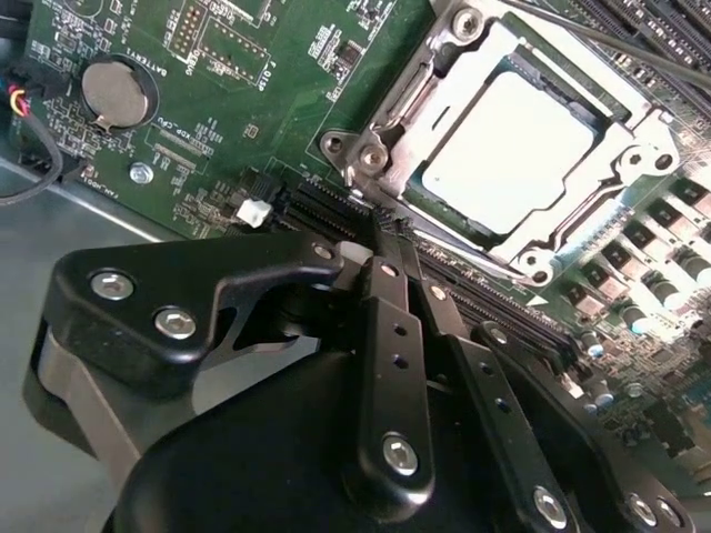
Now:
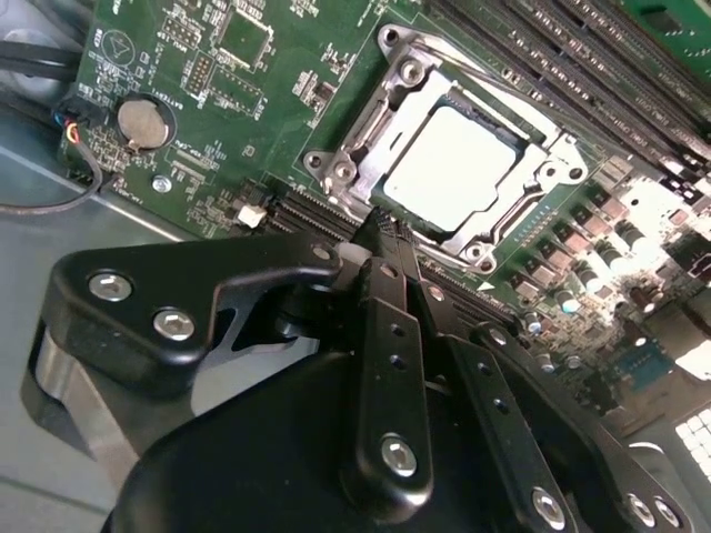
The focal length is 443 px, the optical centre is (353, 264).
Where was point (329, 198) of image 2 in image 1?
[351, 191]
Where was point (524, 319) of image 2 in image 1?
[581, 340]
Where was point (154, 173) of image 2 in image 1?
[132, 160]
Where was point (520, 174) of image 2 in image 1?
[595, 163]
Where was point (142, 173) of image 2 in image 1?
[117, 160]
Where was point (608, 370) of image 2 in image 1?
[674, 398]
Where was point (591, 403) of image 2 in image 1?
[654, 438]
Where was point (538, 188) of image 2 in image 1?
[615, 180]
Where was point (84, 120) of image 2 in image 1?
[37, 87]
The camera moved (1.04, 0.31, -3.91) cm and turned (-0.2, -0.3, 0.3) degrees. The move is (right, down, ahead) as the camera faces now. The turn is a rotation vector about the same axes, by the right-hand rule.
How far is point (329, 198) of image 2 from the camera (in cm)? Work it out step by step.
In image 1: (351, 191)
Lens distortion: small
Without the rotation = (351, 191) rotated by (0.2, 0.3, -0.3) degrees = (353, 189)
Disparity in x = 353 - 329 = 24 px
Pixels from centre = 353 - 353 = 0 px
Depth = (focal length * move right - pixels from centre * move ahead) / disparity = (443 * 1.04 - 0 * (-3.91)) / 24 = (460.72 - 0) / 24 = 460.72 / 24 = 19.2 cm
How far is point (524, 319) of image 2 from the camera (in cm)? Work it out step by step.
In image 1: (581, 340)
Lens distortion: small
Without the rotation = (581, 340) rotated by (0.2, 0.3, -0.3) degrees = (584, 337)
Disparity in x = 584 - 524 = 60 px
Pixels from centre = 584 - 353 = 231 px
Depth = (focal length * move right - pixels from centre * move ahead) / disparity = (443 * 1.04 - 231 * (-3.91)) / 60 = (460.72 - (-903.21)) / 60 = 1363.93 / 60 = 22.7 cm
